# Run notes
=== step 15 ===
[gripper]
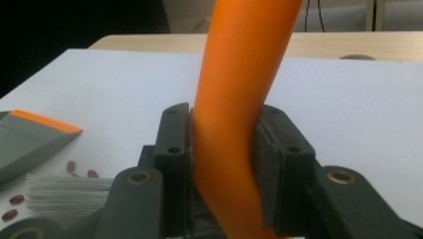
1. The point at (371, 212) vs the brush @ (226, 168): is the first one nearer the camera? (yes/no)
Yes.
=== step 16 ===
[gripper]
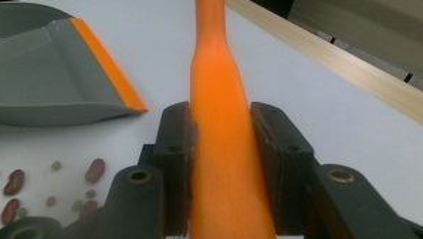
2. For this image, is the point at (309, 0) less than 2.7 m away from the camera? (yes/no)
Yes.
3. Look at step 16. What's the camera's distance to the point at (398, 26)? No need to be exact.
1.20 m.
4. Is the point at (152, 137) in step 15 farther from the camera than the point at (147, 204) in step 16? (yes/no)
Yes.
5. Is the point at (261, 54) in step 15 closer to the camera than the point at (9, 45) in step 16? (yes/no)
Yes.
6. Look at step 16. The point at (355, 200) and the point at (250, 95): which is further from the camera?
The point at (250, 95).
